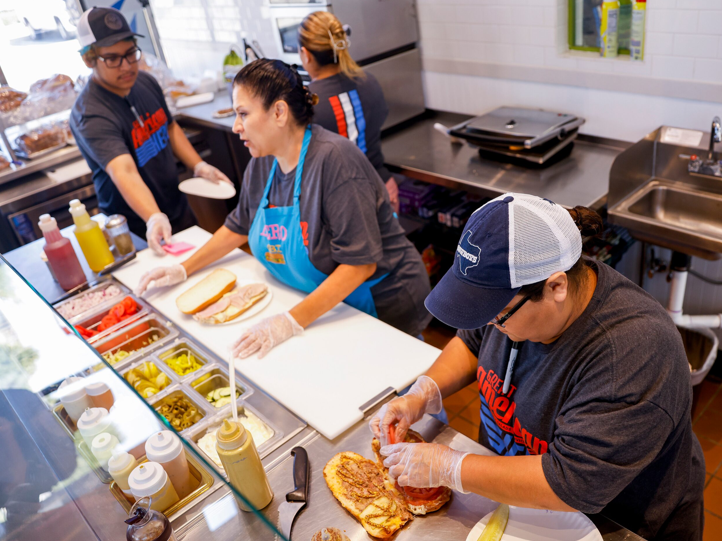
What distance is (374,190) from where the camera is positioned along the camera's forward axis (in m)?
2.23

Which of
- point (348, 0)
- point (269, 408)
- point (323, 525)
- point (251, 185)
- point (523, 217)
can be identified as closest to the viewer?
point (523, 217)

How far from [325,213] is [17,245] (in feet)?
10.2

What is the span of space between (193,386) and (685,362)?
1470 mm

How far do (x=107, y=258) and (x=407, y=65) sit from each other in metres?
2.56

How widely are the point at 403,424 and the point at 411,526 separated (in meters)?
0.27

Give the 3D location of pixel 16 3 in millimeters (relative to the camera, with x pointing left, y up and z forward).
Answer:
(2928, 2274, 4934)

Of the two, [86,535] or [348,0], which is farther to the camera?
[348,0]

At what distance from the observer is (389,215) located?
7.71 feet

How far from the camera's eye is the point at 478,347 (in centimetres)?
174

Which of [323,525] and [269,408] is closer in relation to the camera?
[323,525]

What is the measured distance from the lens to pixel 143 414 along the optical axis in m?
1.32

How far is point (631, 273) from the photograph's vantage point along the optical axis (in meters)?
3.58

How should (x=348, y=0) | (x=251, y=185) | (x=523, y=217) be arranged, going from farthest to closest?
(x=348, y=0)
(x=251, y=185)
(x=523, y=217)

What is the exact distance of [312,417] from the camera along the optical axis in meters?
1.72

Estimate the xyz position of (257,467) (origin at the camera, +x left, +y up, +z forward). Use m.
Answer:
(0.24, -0.46, 1.35)

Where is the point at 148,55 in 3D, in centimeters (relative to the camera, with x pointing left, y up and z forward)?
(190, 192, 519)

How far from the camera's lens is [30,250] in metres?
3.05

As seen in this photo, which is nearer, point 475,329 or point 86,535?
point 86,535

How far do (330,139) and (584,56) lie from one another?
2.03 metres

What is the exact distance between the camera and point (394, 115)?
4248mm

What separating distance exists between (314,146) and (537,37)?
2.07m

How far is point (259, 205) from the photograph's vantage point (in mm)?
2445
